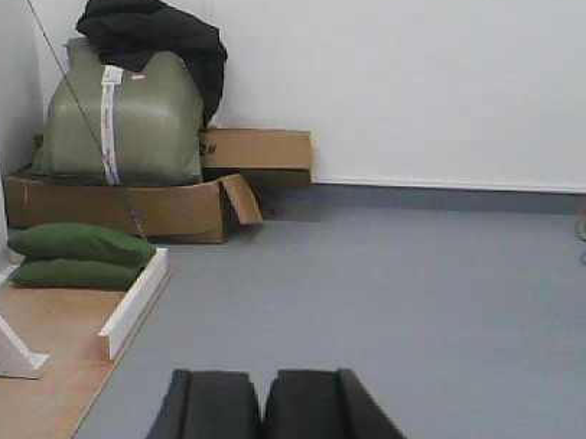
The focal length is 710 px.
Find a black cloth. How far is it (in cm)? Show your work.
Location: (126, 25)
Edges: (88, 2), (223, 83)
Apparent span = sqrt((223 - 88)**2 + (83 - 2)**2) = 157 px
Physical span ~ 60.5 cm
Depth = focal length * physical span / apparent span = 710 * 60.5 / 157 = 273.6 cm
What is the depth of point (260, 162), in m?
2.85
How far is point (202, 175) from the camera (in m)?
2.90
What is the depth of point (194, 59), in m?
2.81
